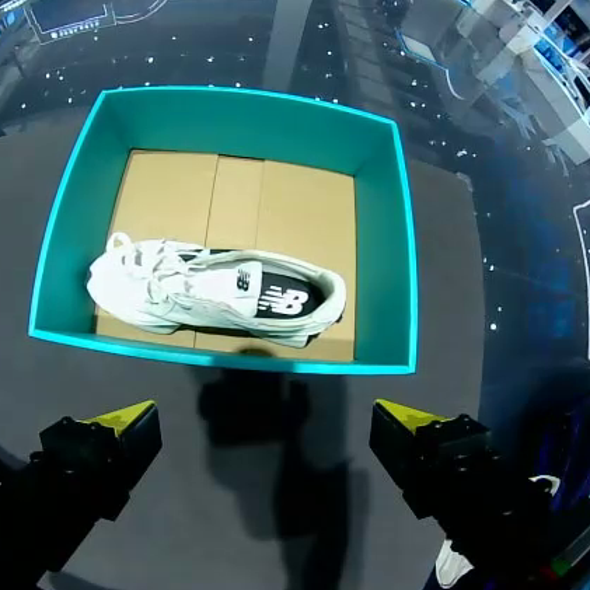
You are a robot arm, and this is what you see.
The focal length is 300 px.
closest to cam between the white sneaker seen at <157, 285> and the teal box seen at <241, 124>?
The white sneaker
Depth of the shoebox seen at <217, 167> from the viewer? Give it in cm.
40.1 centimeters
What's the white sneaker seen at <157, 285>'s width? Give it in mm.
73 millimeters
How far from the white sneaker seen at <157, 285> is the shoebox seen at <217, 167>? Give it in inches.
8.7 inches
